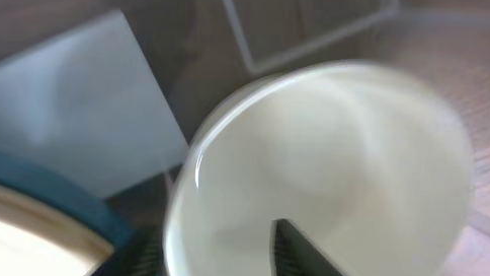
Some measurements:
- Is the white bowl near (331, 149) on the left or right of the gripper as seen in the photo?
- right
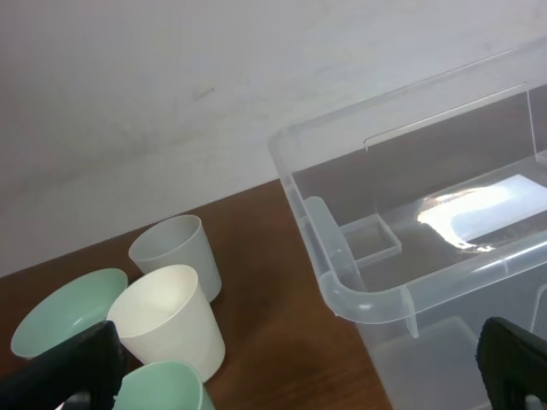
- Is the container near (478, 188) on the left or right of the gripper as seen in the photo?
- right
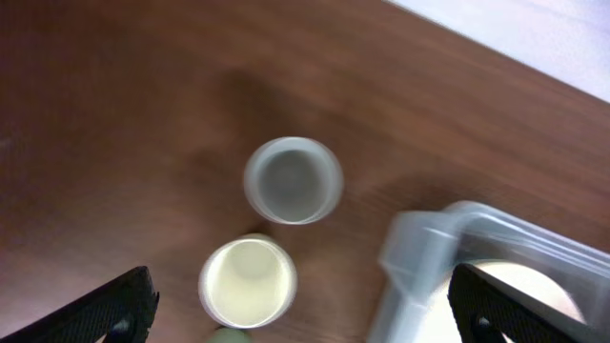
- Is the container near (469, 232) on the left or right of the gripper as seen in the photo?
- right
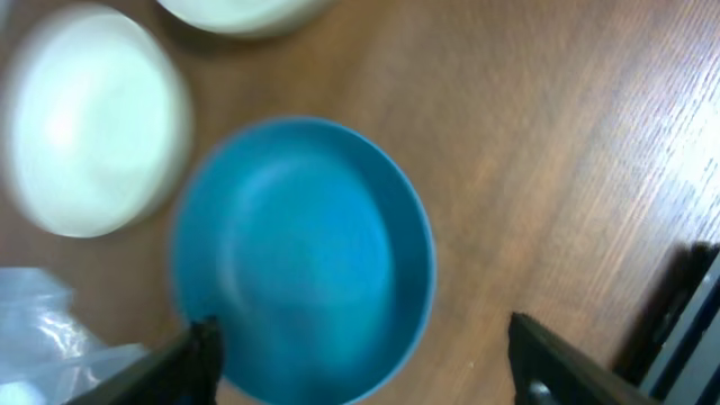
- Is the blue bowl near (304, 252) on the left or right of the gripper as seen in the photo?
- left
